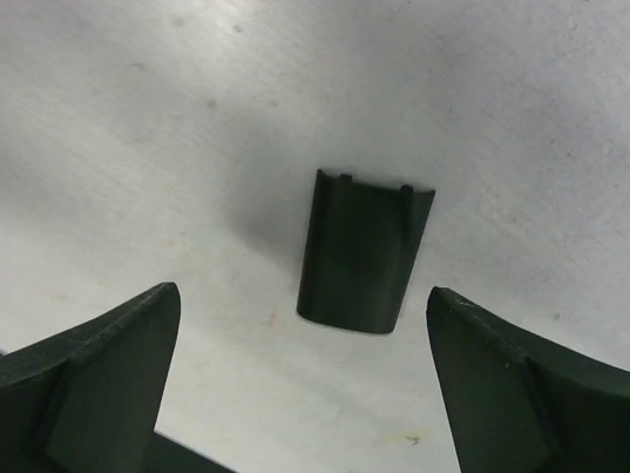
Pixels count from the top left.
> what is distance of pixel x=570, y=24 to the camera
Somewhere near 0.119 meters.
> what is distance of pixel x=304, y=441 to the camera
Somewhere near 0.250 meters.
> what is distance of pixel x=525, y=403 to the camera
Somewhere near 0.083 meters.
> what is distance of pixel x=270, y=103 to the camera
Somewhere near 0.143 meters.
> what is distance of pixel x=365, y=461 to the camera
Somewhere near 0.253 meters.
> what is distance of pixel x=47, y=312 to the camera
Somewhere near 0.218 meters.
